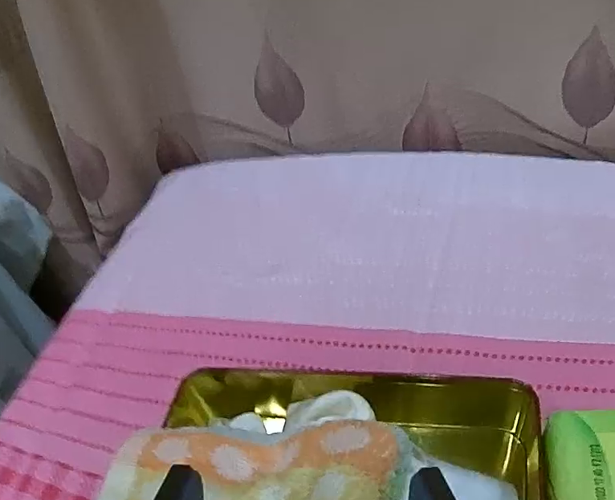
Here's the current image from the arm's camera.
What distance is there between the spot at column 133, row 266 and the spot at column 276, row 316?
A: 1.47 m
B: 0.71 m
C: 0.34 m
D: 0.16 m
D
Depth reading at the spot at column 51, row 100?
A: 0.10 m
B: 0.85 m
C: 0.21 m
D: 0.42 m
D
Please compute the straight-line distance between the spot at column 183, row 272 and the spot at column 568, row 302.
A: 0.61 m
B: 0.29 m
B
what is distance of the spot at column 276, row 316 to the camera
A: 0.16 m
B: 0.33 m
B
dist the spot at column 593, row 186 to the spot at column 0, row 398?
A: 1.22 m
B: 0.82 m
B
